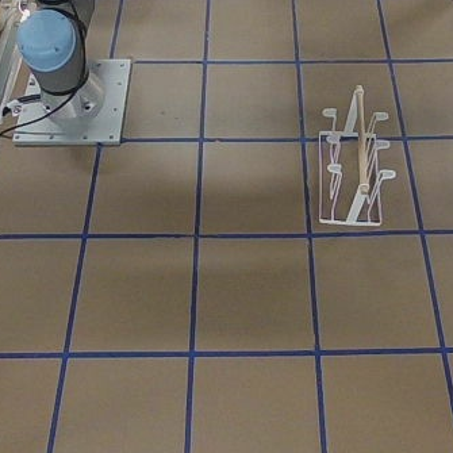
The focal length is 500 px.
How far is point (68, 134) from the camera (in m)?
1.18
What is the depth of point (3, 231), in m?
1.07
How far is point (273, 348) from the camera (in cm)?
95.1
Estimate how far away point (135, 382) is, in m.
0.92
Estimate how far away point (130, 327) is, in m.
0.97
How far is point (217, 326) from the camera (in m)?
0.97
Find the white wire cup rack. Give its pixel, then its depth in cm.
(349, 158), 114.6 cm
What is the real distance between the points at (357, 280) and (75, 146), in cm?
70.7
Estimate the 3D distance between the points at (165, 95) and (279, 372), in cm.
69.9
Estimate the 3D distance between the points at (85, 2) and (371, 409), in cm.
101.4
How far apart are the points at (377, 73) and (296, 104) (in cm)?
23.2
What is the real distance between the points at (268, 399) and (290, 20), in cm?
94.8
